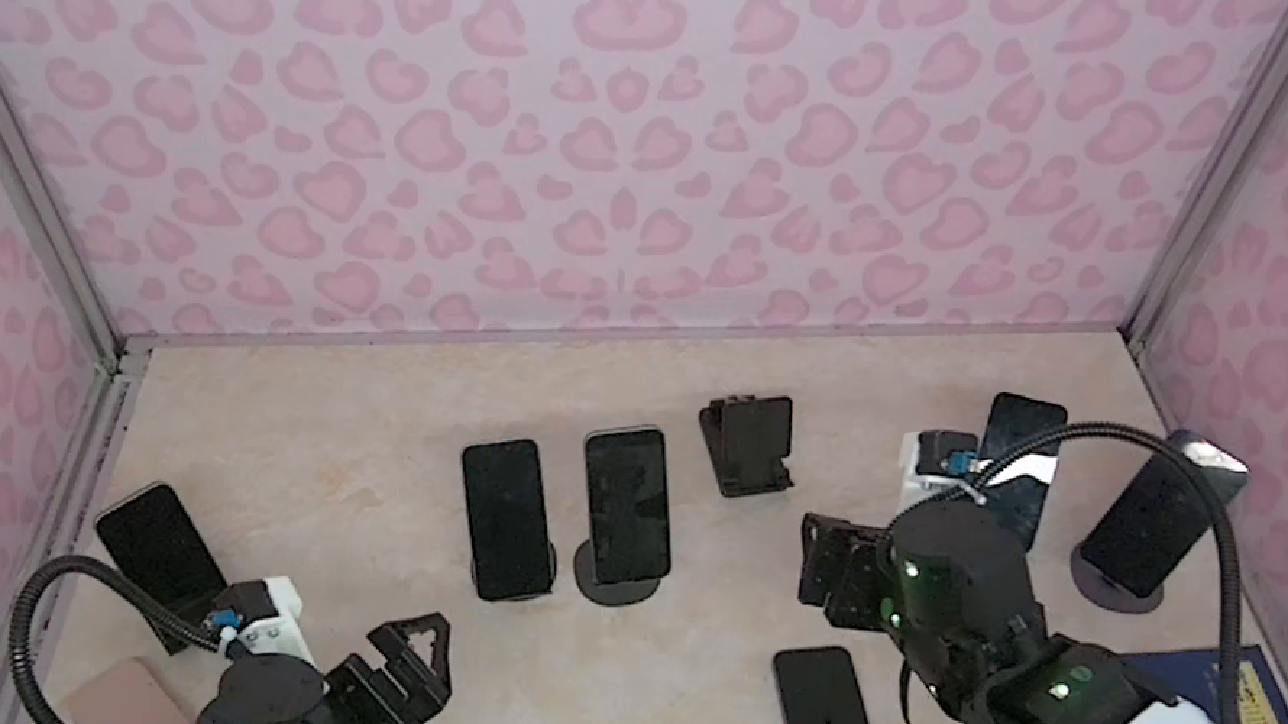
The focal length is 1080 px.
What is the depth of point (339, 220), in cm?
113.9
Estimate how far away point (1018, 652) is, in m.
0.61
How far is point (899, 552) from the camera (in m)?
0.62
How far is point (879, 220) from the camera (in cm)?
115.8
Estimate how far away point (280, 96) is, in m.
1.03
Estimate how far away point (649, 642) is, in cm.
98.8
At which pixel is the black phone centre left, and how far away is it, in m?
(508, 522), 0.968 m
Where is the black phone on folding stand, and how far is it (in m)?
(819, 714), 0.936 m
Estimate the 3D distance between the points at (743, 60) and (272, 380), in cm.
59.9
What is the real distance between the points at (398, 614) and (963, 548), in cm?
57.3
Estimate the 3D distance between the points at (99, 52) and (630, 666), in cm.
73.8
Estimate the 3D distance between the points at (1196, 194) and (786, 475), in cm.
52.1
